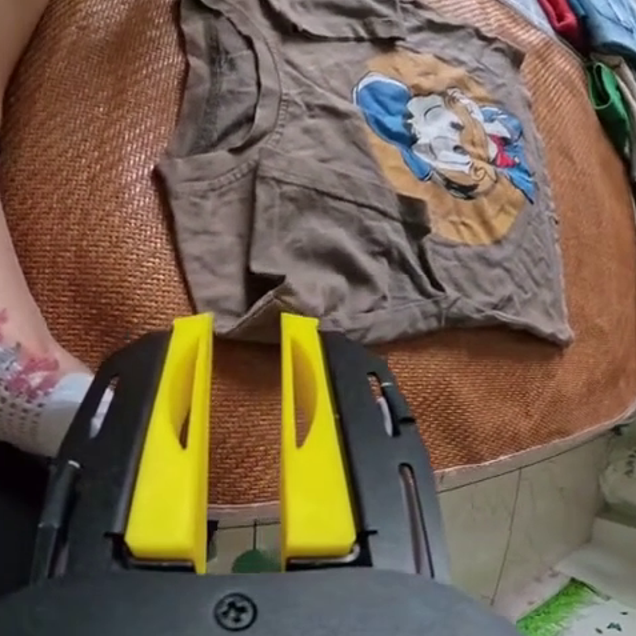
Between the spot at pixel <562, 463> and the spot at pixel <134, 542>, which is nearer the lens? Answer: the spot at pixel <134, 542>
Depth check: which is nearer the camera, the spot at pixel <566, 271> or the spot at pixel <6, 115>? Answer: the spot at pixel <6, 115>
quick q: the spot at pixel <419, 168> under 20 cm from the cam? Return a boolean. Answer: false
From the camera's viewpoint, is the spot at pixel <63, 190> closer in than the spot at pixel <576, 200>? Return a boolean. Answer: true
dist the spot at pixel <562, 463> to the spot at pixel <6, 115>? Answer: approximately 181.0 cm
How far would I have to move to get from the spot at pixel <566, 271> to the spot at pixel <134, 542> in a straight line? Answer: approximately 51.5 cm
